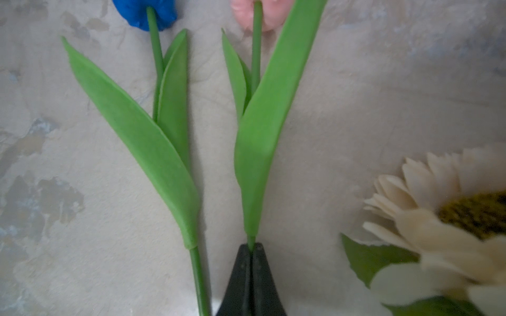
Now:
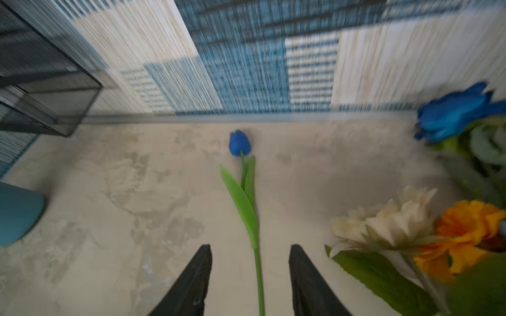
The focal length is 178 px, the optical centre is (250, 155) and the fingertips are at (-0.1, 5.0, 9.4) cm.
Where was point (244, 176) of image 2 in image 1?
[159, 84]
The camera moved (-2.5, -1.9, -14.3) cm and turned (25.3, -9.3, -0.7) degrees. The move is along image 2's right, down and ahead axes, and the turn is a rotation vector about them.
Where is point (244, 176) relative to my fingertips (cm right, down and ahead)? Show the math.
Match in image 1: (159, 84)
Lens distortion: small
With the camera's turn undone = (159, 84) rotated by (-25.3, 9.3, 0.7) degrees = (198, 167)
Shift in x = 198 - 244 = -46 px
Pixels from centre = 198 - 250 = -52 px
Depth = (focal length * move right - pixels from centre * move ahead) / shift = (178 * (-2.5) - (-52) * (-14.3)) / (-46) = (-445 - 743.6) / (-46) = -1188.6 / (-46) = 25.8 cm
Right of the camera ≈ -0.8 cm
Down from the camera ≈ 2.8 cm
From the fingertips = (right, down, depth) - fingertips = (-0.8, 2.8, 25.8) - (-0.1, 5.0, 9.4) = (-0.7, -2.2, 16.4) cm
Is that point where the fingertips would close? no
